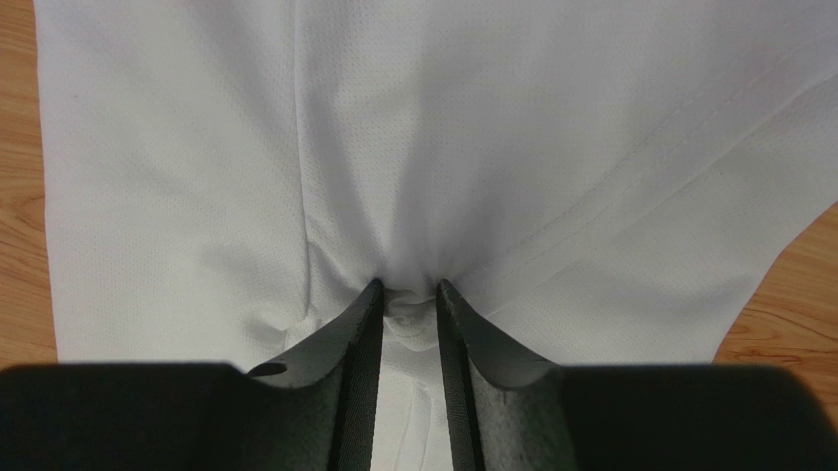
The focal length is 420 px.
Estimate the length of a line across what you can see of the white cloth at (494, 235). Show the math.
True size ≈ 26.0 cm
Opposite edges: (47, 235), (795, 235)
Size in the image = 795 - 47 = 748 px
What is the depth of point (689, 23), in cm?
11.1
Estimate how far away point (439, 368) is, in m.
0.169
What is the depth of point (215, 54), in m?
0.121
